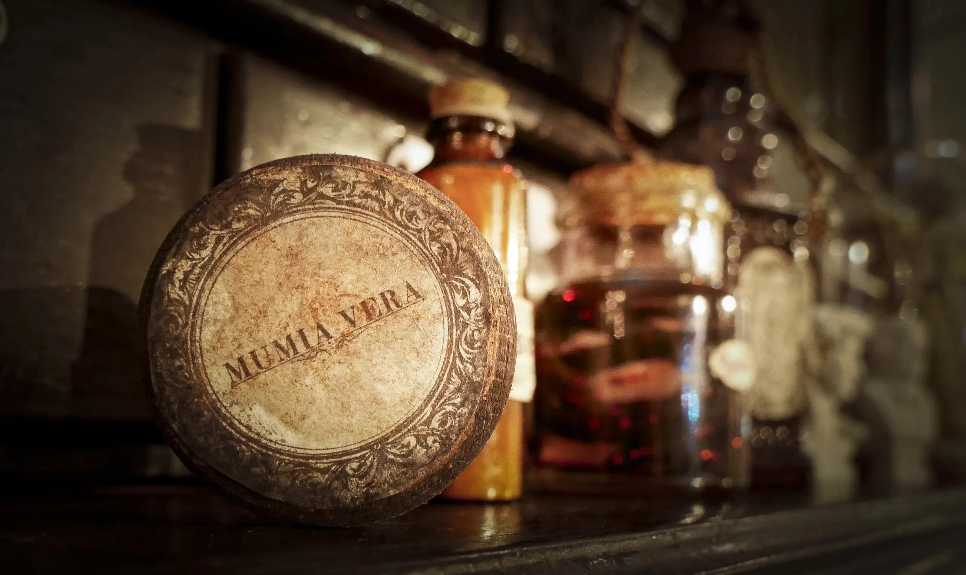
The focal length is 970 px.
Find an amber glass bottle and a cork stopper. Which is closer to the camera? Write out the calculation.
Amber glass bottle: at (502, 224), depth ≈ 31.5 cm
Cork stopper: at (647, 192), depth ≈ 35.9 cm
Comparison: 31.5 < 35.9
Answer: amber glass bottle
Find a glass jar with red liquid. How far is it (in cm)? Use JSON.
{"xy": [640, 341], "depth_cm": 35.1}
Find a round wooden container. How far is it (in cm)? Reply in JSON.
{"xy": [326, 338], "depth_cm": 25.0}
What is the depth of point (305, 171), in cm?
25.7
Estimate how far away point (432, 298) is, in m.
0.255
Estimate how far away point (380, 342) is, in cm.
25.2
